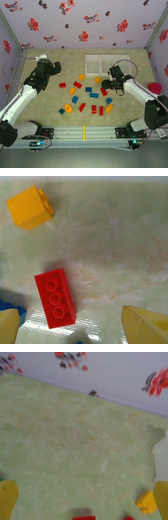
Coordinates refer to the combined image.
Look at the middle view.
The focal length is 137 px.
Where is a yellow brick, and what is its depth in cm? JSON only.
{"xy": [29, 207], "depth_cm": 14.8}
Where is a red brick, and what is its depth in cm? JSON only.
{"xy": [55, 298], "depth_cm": 16.1}
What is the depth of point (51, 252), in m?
0.178
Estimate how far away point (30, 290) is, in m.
0.184
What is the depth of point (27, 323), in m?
0.186
